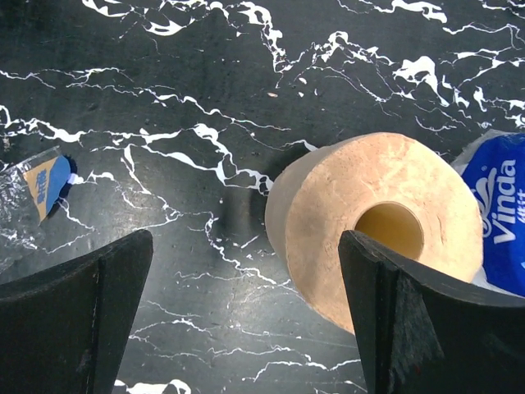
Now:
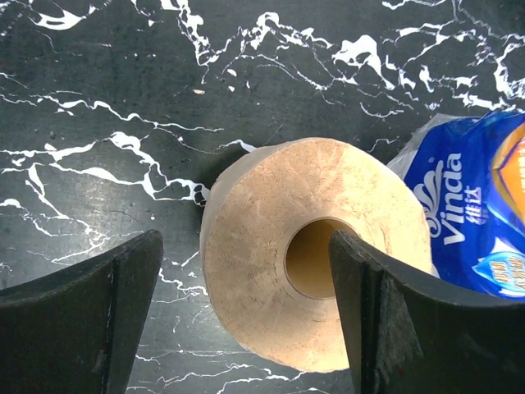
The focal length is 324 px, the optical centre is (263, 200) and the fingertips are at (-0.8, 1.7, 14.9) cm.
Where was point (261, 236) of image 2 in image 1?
[334, 211]
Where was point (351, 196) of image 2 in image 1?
[414, 185]
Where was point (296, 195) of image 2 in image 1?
[367, 180]
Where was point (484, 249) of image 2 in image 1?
out of view
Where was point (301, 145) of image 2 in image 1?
[374, 138]
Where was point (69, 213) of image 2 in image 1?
[152, 190]
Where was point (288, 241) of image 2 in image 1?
[356, 218]
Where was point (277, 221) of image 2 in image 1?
[349, 199]
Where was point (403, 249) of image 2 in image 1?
[456, 238]
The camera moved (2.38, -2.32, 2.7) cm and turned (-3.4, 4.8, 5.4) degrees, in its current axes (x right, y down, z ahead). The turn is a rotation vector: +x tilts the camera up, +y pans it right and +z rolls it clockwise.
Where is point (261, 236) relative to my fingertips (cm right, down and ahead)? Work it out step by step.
Same point in image 1: (334, 211)
Lens distortion: small
With the camera's turn undone = (334, 211) rotated by (3.4, -4.8, -5.4) degrees = (306, 186)
Disparity in y = 186 − 236 = -50 px
Pixels from centre = 186 − 200 = -14 px
Depth = (focal length × move down − pixels from centre × move ahead) ÷ disparity = (324 × (-2.32) − (-14) × 2.7) ÷ (-50) = (-751.68 − (-37.8)) ÷ (-50) = -713.88 ÷ (-50) = 14.3 cm
Right of the camera = (x − centre x) × depth ÷ focal length = (261 − 263) × 14.3 ÷ 324 = -0.1 cm
Down from the camera = (y − centre y) × depth ÷ focal length = (236 − 200) × 14.3 ÷ 324 = 1.6 cm
From the fingertips = (right, down, depth) − fingertips = (-0.1, 1.6, 14.3) − (-0.8, 1.7, 14.9) = (0.7, -0.1, -0.6) cm
Between the fingers? yes
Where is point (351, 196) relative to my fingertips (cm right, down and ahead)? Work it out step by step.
Same point in image 1: (414, 185)
Lens distortion: small
With the camera's turn undone = (414, 185) rotated by (3.4, -4.8, -5.4) degrees = (380, 154)
Disparity in y = 154 − 196 = -42 px
Pixels from centre = 154 − 200 = -46 px
Depth = (focal length × move down − pixels from centre × move ahead) ÷ disparity = (324 × (-2.32) − (-46) × 2.7) ÷ (-42) = (-751.68 − (-124.2)) ÷ (-42) = -627.48 ÷ (-42) = 14.9 cm
Right of the camera = (x − centre x) × depth ÷ focal length = (351 − 263) × 14.9 ÷ 324 = 4.0 cm
Down from the camera = (y − centre y) × depth ÷ focal length = (196 − 200) × 14.9 ÷ 324 = -0.2 cm
From the fingertips = (right, down, depth) − fingertips = (4.0, -0.2, 14.9) − (-0.8, 1.7, 14.9) = (4.8, -1.9, 0.0) cm
Between the fingers? maybe
